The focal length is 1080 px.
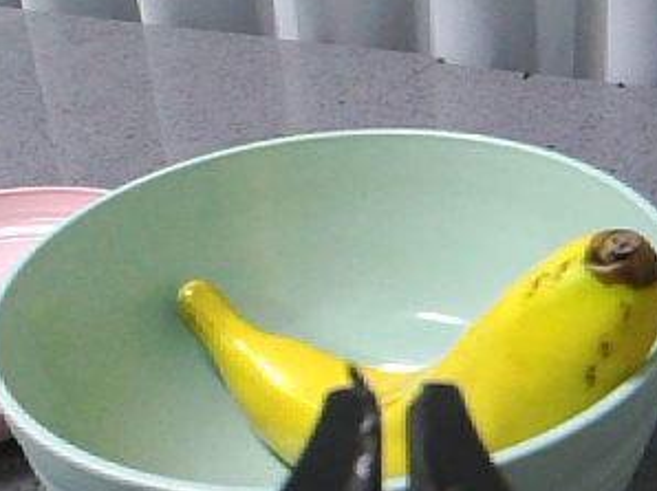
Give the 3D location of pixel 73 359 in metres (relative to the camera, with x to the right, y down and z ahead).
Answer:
(-0.078, 0.035, 0.339)

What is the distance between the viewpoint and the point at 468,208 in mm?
381

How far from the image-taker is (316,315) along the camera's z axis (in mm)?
397

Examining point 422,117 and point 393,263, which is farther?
point 422,117

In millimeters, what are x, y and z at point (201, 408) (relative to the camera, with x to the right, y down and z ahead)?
(-42, 54, 365)

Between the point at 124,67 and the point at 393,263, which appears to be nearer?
the point at 393,263

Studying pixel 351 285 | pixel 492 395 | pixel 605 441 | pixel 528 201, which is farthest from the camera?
pixel 351 285

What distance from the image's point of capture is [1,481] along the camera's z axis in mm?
390

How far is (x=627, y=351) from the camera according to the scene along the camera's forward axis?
24.7 cm

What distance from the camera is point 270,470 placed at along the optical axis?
35.5cm

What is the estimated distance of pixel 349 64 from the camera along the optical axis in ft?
2.481

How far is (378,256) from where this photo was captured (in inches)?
15.59

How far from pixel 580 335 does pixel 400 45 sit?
0.560m

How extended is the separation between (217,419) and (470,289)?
0.099m

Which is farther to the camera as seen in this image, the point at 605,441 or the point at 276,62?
the point at 276,62

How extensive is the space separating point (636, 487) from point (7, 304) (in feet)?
0.670

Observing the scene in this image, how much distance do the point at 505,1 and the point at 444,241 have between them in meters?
0.372

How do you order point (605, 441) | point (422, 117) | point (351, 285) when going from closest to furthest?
1. point (605, 441)
2. point (351, 285)
3. point (422, 117)

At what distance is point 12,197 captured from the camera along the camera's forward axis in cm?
54.6

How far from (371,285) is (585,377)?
0.154 metres

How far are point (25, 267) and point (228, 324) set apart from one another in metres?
0.069

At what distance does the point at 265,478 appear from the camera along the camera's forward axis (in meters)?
0.353

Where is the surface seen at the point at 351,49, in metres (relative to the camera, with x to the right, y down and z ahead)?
(0.017, -0.145, 0.787)
